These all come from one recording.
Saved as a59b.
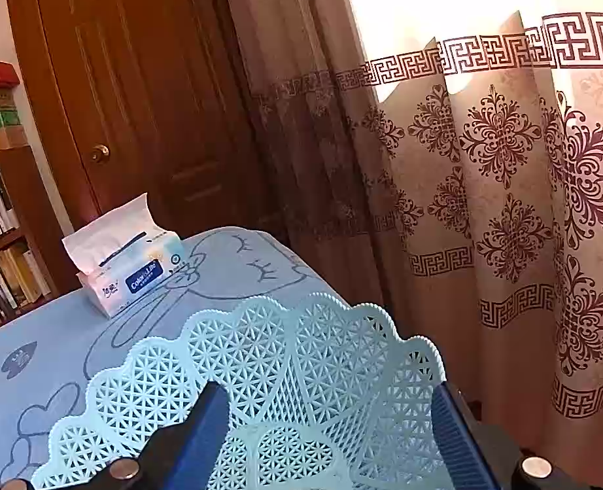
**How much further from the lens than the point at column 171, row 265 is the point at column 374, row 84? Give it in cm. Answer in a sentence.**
The point at column 374, row 84 is farther from the camera than the point at column 171, row 265 by 22.3 centimetres.

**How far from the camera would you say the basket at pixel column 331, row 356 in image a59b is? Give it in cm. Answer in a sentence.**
The range from the camera to the basket at pixel column 331, row 356 in image a59b is 22.8 centimetres.

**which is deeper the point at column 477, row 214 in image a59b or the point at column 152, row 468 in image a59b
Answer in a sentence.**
From the camera's viewpoint, the farther of the point at column 477, row 214 in image a59b and the point at column 152, row 468 in image a59b is the point at column 477, row 214 in image a59b.

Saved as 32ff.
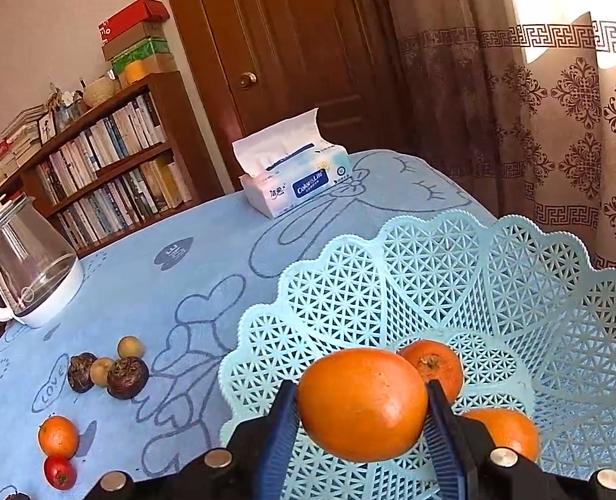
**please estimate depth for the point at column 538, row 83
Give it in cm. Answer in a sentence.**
From where the picture was taken, the point at column 538, row 83 is about 55.1 centimetres away.

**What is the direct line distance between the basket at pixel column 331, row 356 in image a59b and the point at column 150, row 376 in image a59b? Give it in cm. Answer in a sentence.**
The vector from the basket at pixel column 331, row 356 in image a59b to the point at column 150, row 376 in image a59b has a length of 11.9 centimetres.

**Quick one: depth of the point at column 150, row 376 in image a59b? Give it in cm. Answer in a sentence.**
The point at column 150, row 376 in image a59b appears at a camera distance of 23.8 centimetres.

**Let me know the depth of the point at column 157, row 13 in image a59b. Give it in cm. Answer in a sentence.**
From where the picture was taken, the point at column 157, row 13 in image a59b is about 119.4 centimetres away.

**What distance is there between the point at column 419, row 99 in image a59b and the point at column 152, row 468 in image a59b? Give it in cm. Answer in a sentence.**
A string stretched from the point at column 419, row 99 in image a59b to the point at column 152, row 468 in image a59b would measure 72.9 centimetres.

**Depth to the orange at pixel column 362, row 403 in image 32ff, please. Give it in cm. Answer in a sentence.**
The z-distance from the camera to the orange at pixel column 362, row 403 in image 32ff is 9.1 centimetres.

